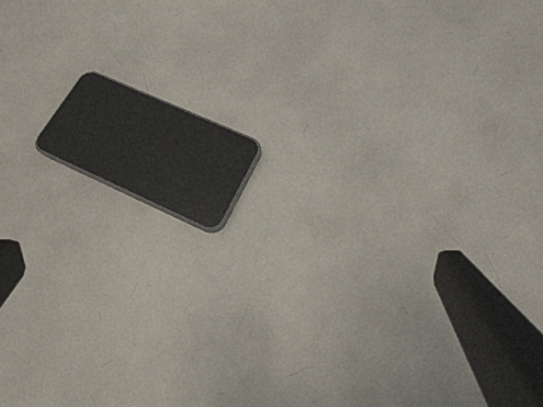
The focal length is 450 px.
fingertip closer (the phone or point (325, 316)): point (325, 316)
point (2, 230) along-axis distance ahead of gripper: 0.147 metres
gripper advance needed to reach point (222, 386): 0.080 metres
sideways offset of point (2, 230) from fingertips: left: 0.162 metres
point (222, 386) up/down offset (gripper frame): down: 0.145 metres
